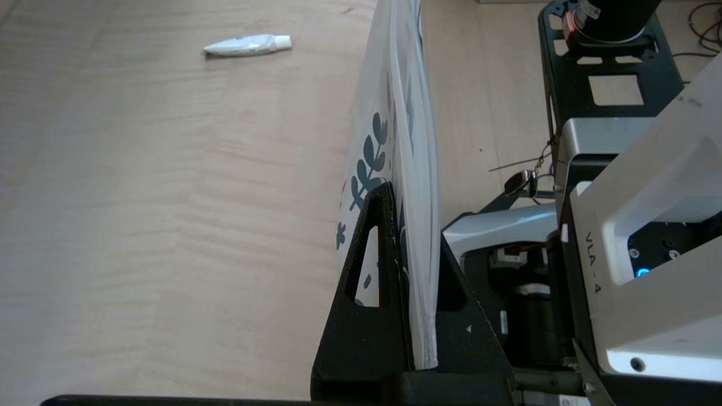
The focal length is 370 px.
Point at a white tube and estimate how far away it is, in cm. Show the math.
Pixel: (262, 44)
Endpoints: (205, 51), (290, 40)
Size in pixels = sqrt((290 - 205)**2 + (51 - 40)**2) = 86 px
True size ~ 7.2 cm
Distance = focal length * true size / size in pixels = 370 * 7.2 / 86 = 31.0 cm
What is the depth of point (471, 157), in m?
1.135
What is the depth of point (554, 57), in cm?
49.6
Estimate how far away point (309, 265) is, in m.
0.222
